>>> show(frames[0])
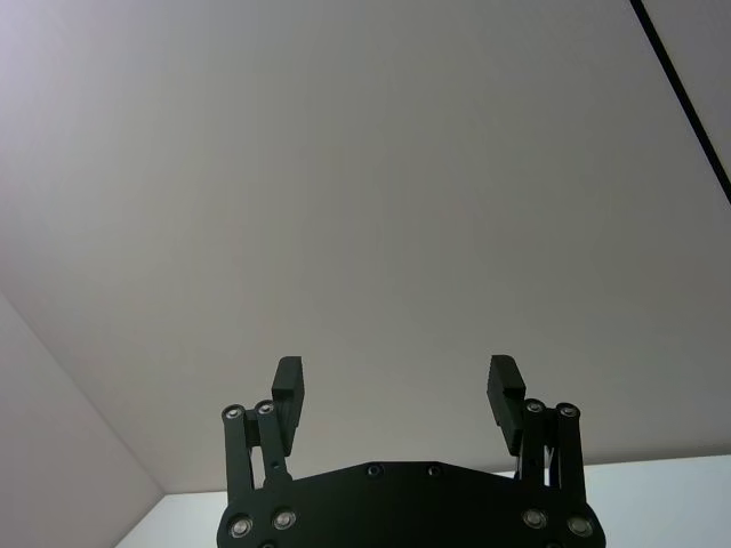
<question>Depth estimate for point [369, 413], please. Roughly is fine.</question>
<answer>~479 mm</answer>
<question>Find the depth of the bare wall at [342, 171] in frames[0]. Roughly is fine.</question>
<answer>~356 mm</answer>
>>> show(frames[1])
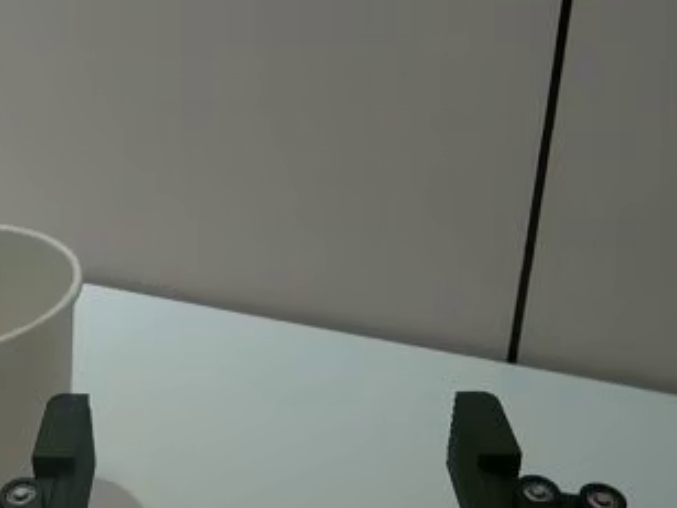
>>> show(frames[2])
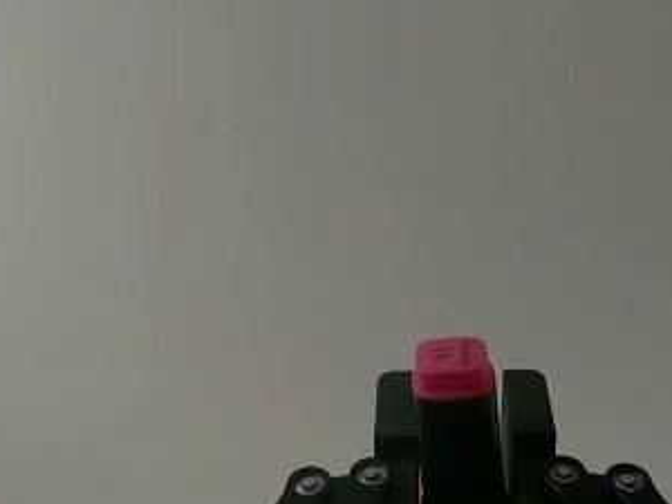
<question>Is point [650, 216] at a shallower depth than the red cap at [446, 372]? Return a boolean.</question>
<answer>false</answer>
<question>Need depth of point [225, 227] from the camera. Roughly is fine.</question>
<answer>~450 mm</answer>
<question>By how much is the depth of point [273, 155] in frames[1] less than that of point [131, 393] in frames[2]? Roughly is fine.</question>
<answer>123 mm</answer>
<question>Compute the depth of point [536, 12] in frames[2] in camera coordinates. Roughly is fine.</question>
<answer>~314 mm</answer>
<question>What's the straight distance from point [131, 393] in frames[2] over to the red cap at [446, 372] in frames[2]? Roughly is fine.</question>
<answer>~449 mm</answer>
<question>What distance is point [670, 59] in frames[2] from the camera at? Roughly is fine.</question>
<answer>~300 mm</answer>
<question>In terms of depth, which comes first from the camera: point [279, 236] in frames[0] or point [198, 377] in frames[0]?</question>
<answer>point [279, 236] in frames[0]</answer>
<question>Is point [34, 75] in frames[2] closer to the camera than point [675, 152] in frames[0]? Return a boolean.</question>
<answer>false</answer>
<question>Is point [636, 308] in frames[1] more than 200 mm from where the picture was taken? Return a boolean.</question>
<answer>true</answer>
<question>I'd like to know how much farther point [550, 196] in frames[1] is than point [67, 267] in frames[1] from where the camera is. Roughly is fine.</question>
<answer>~152 mm</answer>
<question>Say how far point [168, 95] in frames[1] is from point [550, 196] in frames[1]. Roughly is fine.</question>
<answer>~197 mm</answer>
